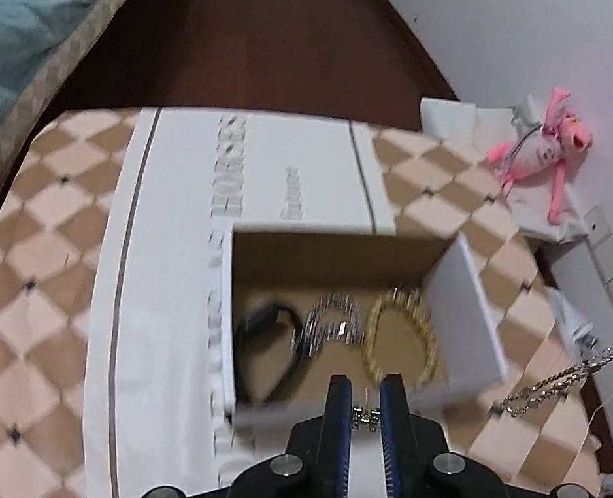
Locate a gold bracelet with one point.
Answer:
[402,331]

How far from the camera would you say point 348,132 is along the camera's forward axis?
0.46 meters

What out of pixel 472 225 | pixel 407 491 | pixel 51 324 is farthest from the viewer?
pixel 472 225

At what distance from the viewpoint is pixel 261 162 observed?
402mm

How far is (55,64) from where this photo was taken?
48.3 centimetres

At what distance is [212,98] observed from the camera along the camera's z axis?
3.844ft

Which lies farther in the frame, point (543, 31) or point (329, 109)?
point (329, 109)

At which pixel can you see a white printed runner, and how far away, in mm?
[164,295], 301 mm

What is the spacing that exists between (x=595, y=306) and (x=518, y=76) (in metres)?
0.70

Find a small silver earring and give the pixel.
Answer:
[366, 414]

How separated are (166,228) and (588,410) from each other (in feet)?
3.17

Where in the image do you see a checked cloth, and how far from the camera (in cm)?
[27, 361], 24.4 cm

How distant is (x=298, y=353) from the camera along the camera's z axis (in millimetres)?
280

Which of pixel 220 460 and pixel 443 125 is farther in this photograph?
pixel 443 125

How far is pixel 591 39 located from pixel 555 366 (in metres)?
0.86

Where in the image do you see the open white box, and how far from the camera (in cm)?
(468,308), 27.8 cm

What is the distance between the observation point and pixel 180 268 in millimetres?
317

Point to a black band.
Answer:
(265, 354)

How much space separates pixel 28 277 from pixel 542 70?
118.1cm

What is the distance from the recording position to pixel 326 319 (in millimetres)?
313

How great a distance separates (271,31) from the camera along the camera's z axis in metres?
1.51

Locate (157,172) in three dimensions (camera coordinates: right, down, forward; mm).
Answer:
(-146, -75, 370)

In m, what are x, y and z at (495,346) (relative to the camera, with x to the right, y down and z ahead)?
(0.127, 0.066, 0.244)
